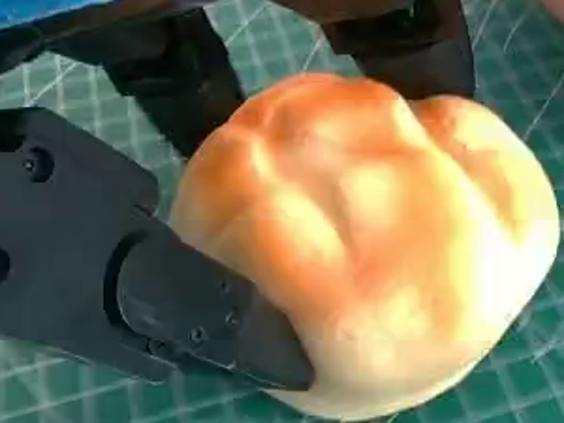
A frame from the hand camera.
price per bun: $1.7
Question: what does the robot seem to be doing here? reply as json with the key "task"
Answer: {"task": "grasping a bread roll"}

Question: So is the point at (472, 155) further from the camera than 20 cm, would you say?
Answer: no

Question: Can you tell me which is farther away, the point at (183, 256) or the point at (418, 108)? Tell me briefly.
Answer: The point at (418, 108), I'd say.

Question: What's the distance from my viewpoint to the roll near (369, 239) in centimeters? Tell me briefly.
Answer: 12.6 cm.

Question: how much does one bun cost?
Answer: $1.7 per bun

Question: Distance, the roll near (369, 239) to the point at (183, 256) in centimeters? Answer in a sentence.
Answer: It's about 4.0 cm.

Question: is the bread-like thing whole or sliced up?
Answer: it looks whole, with no slices cut from it.

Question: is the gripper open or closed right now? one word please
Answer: open

